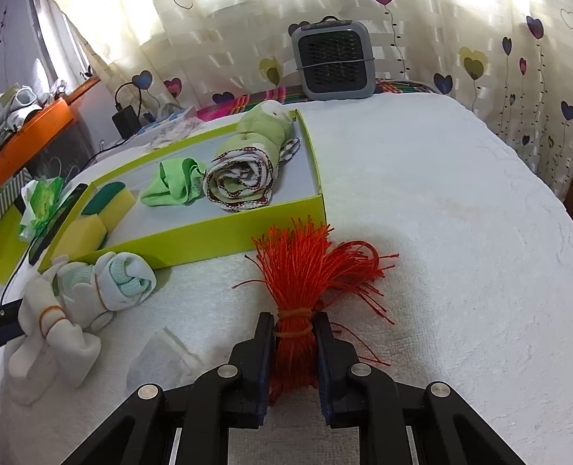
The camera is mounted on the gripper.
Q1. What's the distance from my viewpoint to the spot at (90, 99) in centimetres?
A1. 47.8 centimetres

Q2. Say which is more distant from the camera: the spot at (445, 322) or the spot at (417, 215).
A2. the spot at (417, 215)

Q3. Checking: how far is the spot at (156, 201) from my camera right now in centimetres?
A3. 22.3 centimetres

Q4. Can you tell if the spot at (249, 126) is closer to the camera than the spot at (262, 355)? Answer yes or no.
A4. no

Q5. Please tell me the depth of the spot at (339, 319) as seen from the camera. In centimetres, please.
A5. 12.5 centimetres

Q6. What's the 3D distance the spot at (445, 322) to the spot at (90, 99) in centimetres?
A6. 81.0 centimetres

